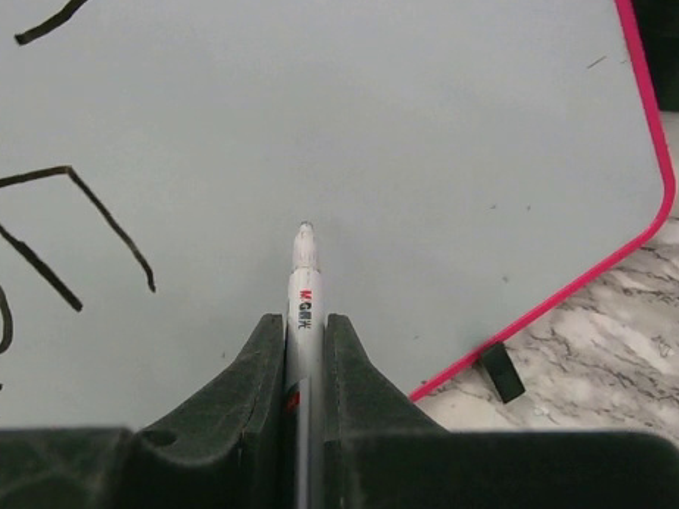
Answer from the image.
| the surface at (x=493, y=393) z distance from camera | 12 inches |
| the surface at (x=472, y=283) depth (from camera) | 11 inches |
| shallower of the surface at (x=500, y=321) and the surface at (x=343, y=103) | The surface at (x=343, y=103) |
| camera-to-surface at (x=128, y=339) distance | 9 inches |
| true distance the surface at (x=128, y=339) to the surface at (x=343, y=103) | 5 inches |
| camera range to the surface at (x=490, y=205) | 10 inches |
